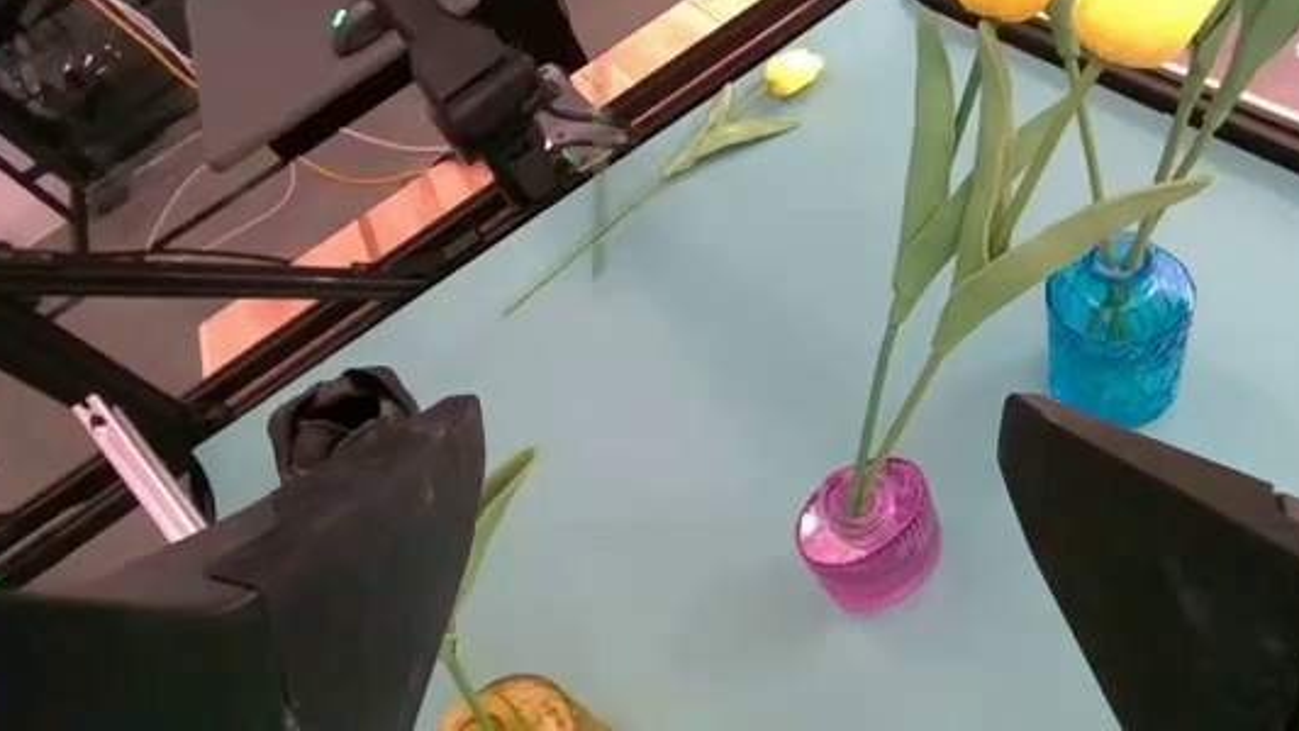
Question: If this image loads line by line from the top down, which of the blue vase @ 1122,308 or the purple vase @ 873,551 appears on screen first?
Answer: The blue vase.

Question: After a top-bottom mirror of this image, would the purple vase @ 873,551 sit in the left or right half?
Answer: Right.

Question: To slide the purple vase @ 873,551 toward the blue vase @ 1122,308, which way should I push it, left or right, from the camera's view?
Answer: Right.

